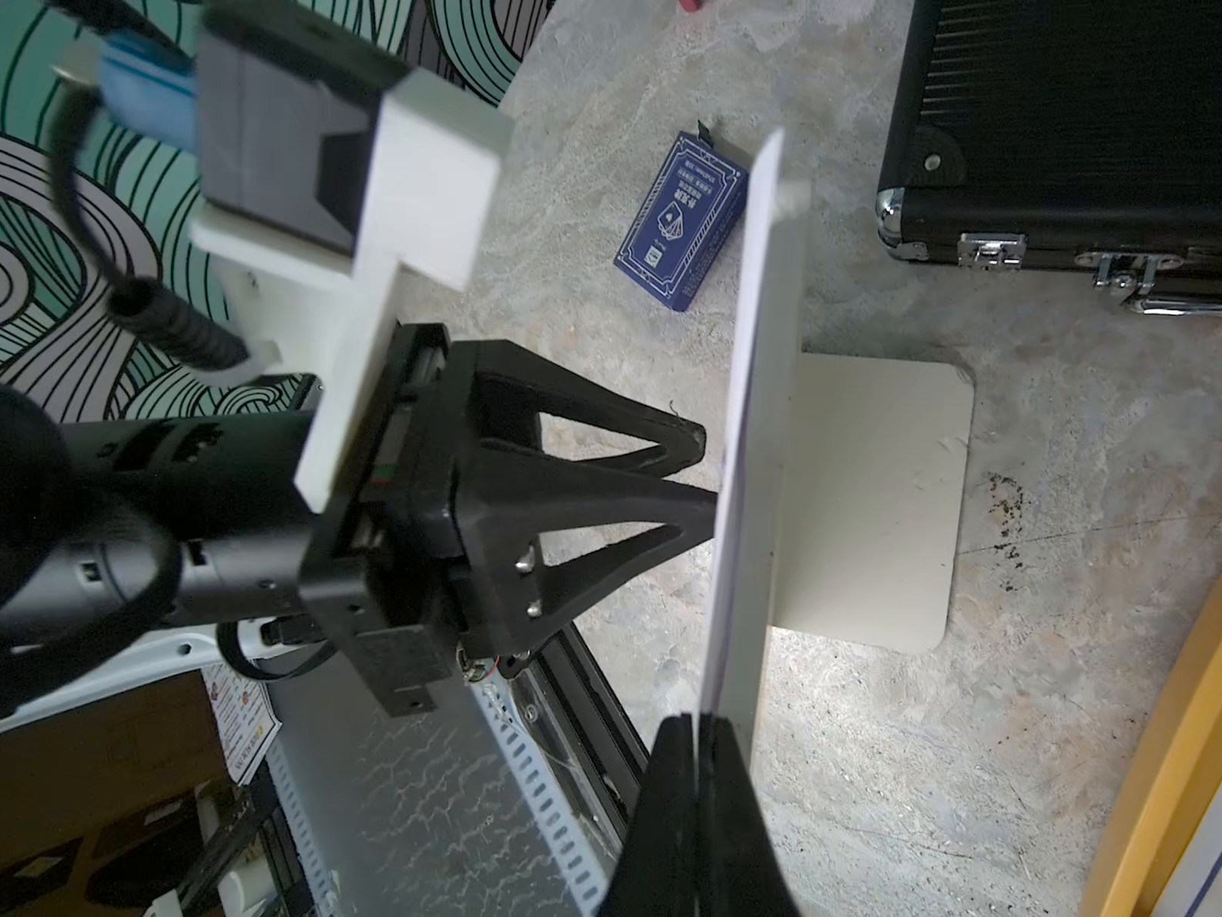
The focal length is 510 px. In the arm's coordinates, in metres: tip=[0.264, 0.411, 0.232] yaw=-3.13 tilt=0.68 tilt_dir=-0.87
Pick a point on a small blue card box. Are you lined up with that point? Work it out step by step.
Small blue card box: at (680, 218)
Where the gripper would land, going straight down: (866, 569)
Offset right in the image ≈ -0.112 m
Offset up in the image ≈ 0.204 m
Image right, in the arm's axes = (cos(yaw), sin(yaw)) = (cos(-3.13), sin(-3.13)) = (-1.000, -0.012)
Image up, in the arm's axes = (-sin(yaw), cos(yaw)) = (0.012, -1.000)
Move = offset right * image right + offset up * image up = -0.112 * (-1.000, -0.012) + 0.204 * (0.012, -1.000) = (0.114, -0.203) m
New position = tip + move = (0.264, 0.411) + (0.114, -0.203) = (0.378, 0.208) m
Distance to move = sqrt(0.114^2 + (-0.203)^2) = 0.233 m
Lined up (within 0.02 m)? 0.233 >= 0.02, so no
